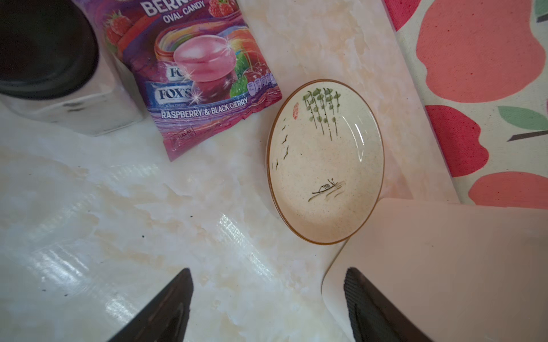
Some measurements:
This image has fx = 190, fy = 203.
(1) Alignment to the black-lidded jar, two components please: lateral and vertical. Reply in plain English.
Solution: Needs 77 millimeters to the left and 90 millimeters up to point at the black-lidded jar.
(2) Camera view: the cream plant-print plate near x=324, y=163 left or right of the gripper? Reply in plain English.
Solution: right
(3) Sideways move to line up with the purple candy packet, please. Reply in plain English.
Solution: Roughly 54 millimeters to the left for the purple candy packet.
(4) What advance is still needed to bring the fingertips level with the purple candy packet? Reply in plain English.
Solution: 111 millimeters along the approach axis.
(5) Up or down from the gripper's aim in the wrist cam: how far to the purple candy packet? Reply in plain English.
Solution: I'd say 81 millimeters up.
(6) Determine if the end effector, advanced 320 millimeters along its pointing direction, would still be short of the cream plant-print plate. Write 1 for yes and 0 for no.
Solution: 0
(7) Determine the axial distance between the fingertips and the black-lidded jar. Reply in plain English.
Solution: Something like 12 millimeters.
